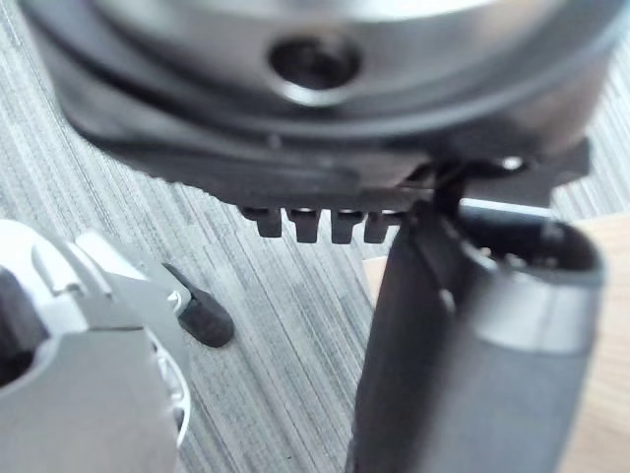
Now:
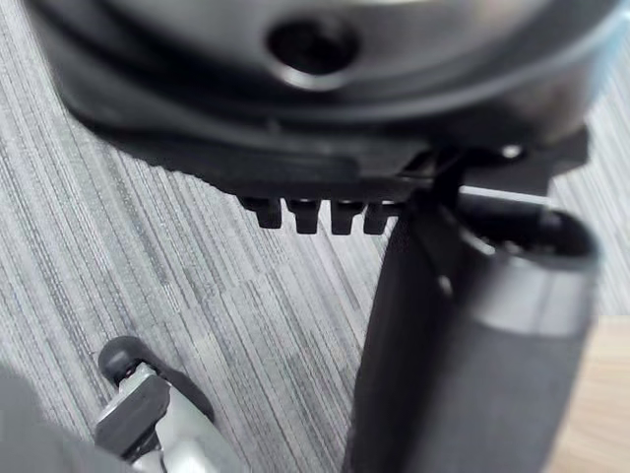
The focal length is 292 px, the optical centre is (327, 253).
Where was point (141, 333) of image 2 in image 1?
[174, 261]
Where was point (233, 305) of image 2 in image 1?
[246, 242]
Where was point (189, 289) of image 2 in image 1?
[209, 228]
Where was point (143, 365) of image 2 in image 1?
[176, 282]
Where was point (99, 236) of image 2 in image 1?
[138, 186]
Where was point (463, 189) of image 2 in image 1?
moved
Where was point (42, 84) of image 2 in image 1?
hidden
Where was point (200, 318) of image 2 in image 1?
[219, 251]
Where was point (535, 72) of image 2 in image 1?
moved
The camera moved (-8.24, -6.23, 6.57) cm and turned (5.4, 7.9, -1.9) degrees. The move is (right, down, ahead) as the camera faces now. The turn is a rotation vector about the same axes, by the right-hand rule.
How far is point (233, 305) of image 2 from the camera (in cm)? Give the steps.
Match in image 1: (246, 242)
Lens distortion: small
Without the rotation = (246, 242) rotated by (-5.4, -7.9, 1.9) degrees = (201, 266)
Shift in y = 266 - 305 = -39 px
Pixels from centre = 266 - 253 = 13 px
Depth = (focal length · move down - pixels from centre · move ahead) / shift = (292 · (-6.23) - 13 · 6.57) / (-39) = (-1819.16 - 85.41) / (-39) = -1904.57 / (-39) = 48.8 cm
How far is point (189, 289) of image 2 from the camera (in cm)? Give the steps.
Match in image 1: (209, 228)
Lens distortion: small
Without the rotation = (209, 228) rotated by (-5.4, -7.9, 1.9) degrees = (160, 250)
Shift in y = 250 - 289 = -39 px
Pixels from centre = 250 - 253 = -3 px
Depth = (focal length · move down - pixels from centre · move ahead) / shift = (292 · (-6.23) - (-3) · 6.57) / (-39) = (-1819.16 - (-19.71)) / (-39) = -1799.45 / (-39) = 46.1 cm
